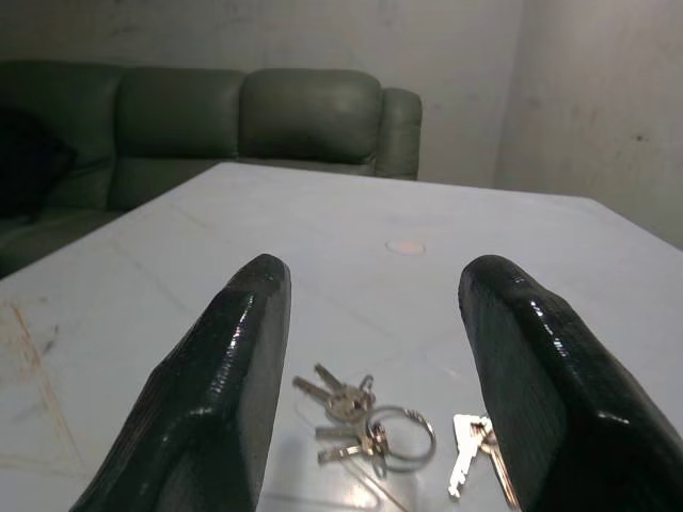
**Need to know the nearer one: the surface at 74,399 or the surface at 168,377. Return JSON.**
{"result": "surface at 168,377"}

**What's the spatial distance between the keys near 368,426 and the surface at 300,252? I need it in cm. Round it. Return JSON.**
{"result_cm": 27}

**Is the distance from the camera to the keys near 368,426 smaller than the distance from the camera to the surface at 478,491? Return JSON.**
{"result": false}

**The surface at 66,449 from the surface at 139,232, distance? I need it in cm. Round it. Return JSON.**
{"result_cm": 34}

